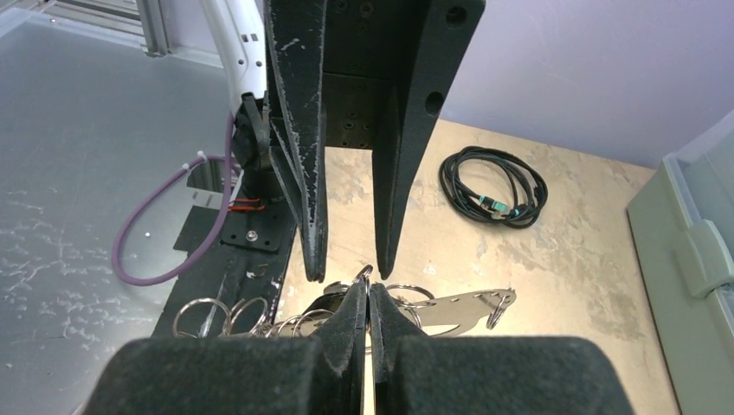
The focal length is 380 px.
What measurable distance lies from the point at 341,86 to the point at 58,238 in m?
0.413

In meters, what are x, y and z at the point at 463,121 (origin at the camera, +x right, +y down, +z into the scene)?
(0.176, -0.180, 0.741)

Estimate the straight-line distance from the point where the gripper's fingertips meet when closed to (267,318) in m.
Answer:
0.298

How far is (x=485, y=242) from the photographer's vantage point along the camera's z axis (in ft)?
1.788

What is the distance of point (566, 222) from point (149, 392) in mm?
668

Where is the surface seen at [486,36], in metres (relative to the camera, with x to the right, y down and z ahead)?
(0.187, -0.292, 0.619)

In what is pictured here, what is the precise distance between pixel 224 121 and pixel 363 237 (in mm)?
285

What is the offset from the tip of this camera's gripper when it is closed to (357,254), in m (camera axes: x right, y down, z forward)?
(-0.019, 0.028, 0.337)

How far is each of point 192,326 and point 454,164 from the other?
0.441 metres

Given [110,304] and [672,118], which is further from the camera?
[672,118]

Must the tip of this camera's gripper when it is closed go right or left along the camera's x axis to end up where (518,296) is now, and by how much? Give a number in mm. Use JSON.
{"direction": "right", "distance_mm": 195}

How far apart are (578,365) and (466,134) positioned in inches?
27.88

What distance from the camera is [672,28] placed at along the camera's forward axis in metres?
0.596

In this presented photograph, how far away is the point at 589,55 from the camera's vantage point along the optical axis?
25.00 inches

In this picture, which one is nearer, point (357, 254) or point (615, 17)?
point (357, 254)

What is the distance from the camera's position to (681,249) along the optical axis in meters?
0.491

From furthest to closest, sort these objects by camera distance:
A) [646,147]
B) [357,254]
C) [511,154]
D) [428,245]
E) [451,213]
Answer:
[646,147], [511,154], [451,213], [428,245], [357,254]

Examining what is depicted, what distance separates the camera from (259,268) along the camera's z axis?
0.441m

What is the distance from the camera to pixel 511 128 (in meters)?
0.747

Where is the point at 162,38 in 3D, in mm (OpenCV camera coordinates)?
(-359, -295, 630)

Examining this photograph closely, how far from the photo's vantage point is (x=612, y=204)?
26.30 inches

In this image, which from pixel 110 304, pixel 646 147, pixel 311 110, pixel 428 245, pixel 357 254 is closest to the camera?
pixel 311 110

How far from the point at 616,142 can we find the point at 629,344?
0.446 metres

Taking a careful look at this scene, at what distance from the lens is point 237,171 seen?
1.659 feet

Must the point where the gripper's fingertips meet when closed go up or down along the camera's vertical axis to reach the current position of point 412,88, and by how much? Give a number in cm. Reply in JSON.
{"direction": "up", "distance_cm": 7.5}

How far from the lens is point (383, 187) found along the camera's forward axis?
0.176m
